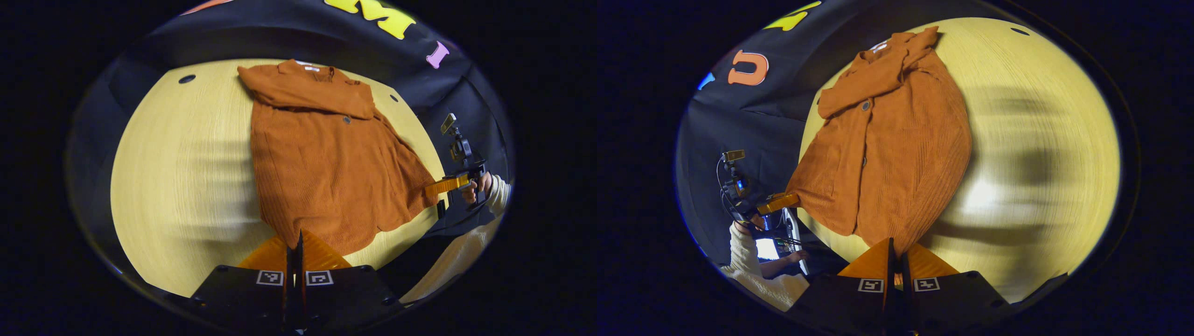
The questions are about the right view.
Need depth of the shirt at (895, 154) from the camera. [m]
Approx. 0.223 metres.

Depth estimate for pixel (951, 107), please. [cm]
Approx. 17.0 centimetres.

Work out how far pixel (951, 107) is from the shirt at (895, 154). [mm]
Approx. 111 millimetres.

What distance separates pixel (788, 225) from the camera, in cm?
Approx. 74.3 centimetres.

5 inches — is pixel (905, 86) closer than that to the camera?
No.

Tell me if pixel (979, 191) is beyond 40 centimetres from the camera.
No.

